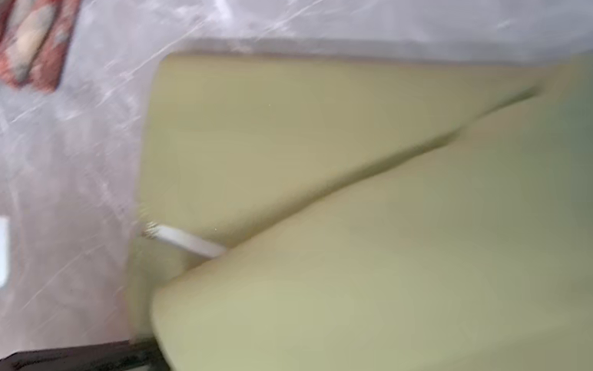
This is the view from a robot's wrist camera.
**Quick one: the surface at <133, 247> nearer the lens than the surface at <59, 118>?**
Yes

**Quick one: the surface at <445, 21> nearer the lens than the surface at <558, 247>?**
No

**Quick one: the surface at <104, 116> nearer the lens than the surface at <160, 325>?**
No

**What depth does the camera see the surface at <407, 307> at? (Unit: inches)**
8.4 inches

**For the log: distance between the surface at <104, 116> and the surface at <445, 21>? (Unit: inches)**
8.1 inches

**Distance, the surface at <59, 118> to the surface at <160, 325>? (Unit: inches)**
7.1 inches

